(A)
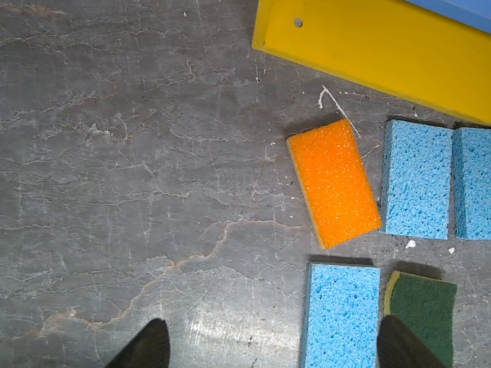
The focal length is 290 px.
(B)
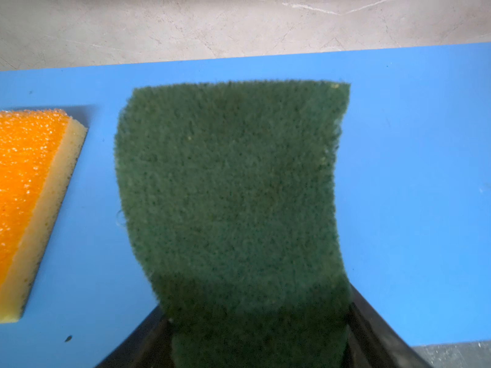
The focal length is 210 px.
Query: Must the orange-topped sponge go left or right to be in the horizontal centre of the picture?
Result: Right.
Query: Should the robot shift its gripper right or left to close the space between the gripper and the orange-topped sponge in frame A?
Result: Right.
